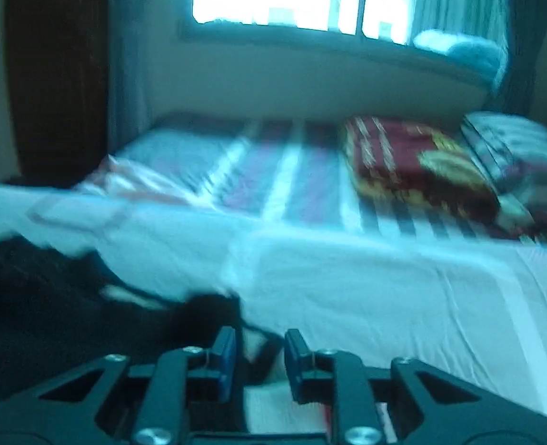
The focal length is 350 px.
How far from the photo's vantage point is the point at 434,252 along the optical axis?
0.299 metres

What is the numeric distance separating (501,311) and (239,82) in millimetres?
1562

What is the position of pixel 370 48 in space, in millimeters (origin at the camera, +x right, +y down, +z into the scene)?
(449, -811, 1467)

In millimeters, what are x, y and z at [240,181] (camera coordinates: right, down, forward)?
(-95, -118, 1018)

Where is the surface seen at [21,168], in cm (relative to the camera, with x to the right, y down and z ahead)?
(-162.3, -38.8, 187.0)

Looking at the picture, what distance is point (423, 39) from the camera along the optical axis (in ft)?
6.124

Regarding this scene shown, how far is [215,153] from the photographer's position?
1.196 m

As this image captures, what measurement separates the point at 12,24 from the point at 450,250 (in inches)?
93.76

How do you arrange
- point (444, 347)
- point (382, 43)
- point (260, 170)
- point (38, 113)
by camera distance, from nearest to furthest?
point (444, 347) → point (260, 170) → point (382, 43) → point (38, 113)

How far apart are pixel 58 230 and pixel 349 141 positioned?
1093 millimetres

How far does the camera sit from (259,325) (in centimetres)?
21.7

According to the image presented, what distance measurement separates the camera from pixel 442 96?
1504 mm

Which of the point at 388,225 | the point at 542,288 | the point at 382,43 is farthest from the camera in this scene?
the point at 382,43

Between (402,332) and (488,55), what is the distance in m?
2.044

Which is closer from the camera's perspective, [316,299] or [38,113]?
[316,299]

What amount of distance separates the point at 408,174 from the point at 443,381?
0.994 meters

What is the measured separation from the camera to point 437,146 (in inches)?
44.73

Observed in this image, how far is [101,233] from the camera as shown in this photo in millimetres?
284

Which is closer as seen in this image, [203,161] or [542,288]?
[542,288]

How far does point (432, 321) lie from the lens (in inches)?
9.00

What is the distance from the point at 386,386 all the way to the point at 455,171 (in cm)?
108.8

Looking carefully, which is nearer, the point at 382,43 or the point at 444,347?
the point at 444,347

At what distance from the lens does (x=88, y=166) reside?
5.961ft
